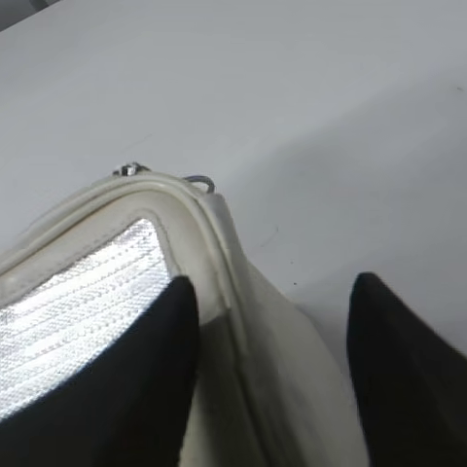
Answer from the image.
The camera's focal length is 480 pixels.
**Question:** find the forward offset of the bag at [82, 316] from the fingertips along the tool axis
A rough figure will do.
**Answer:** That'd be 2 centimeters.

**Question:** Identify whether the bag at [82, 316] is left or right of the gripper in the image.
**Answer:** Left, as far as I can tell.

